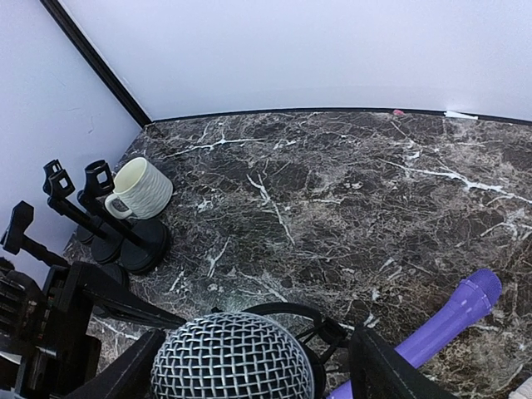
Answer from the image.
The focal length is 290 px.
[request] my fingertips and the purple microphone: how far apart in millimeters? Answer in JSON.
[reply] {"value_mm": 250}
